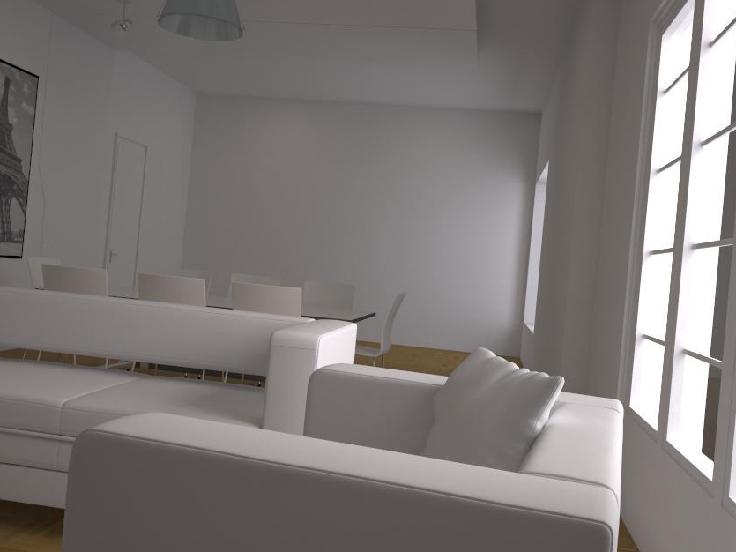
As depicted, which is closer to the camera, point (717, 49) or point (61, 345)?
point (717, 49)

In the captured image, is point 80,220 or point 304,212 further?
point 304,212

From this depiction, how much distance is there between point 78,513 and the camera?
3.78 feet

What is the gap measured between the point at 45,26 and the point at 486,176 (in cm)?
617

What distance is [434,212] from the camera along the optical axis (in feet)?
37.3

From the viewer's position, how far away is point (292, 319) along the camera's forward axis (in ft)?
11.2

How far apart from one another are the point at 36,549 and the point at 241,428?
1979 millimetres

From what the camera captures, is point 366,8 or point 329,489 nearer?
point 329,489

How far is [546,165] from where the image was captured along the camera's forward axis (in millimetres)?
9036

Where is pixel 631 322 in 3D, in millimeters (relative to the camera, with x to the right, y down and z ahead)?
(1332, 233, 3960)

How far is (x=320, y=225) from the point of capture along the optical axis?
11.6 m

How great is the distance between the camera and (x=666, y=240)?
141 inches

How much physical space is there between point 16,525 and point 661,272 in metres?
2.94

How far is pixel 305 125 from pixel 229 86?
1.24m

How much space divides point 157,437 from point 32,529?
221cm

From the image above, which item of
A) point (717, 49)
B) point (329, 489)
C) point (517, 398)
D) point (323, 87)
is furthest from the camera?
point (323, 87)

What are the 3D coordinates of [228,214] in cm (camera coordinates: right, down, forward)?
(-211, -93, 1183)

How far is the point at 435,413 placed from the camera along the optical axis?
6.08 feet

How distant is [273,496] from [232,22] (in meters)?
3.27

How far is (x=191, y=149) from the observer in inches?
469

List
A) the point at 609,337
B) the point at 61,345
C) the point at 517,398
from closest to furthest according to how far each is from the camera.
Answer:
the point at 517,398 → the point at 61,345 → the point at 609,337

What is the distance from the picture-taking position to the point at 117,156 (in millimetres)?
9574

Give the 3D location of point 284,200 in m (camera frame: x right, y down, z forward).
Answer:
(-1.26, -1.13, 11.70)
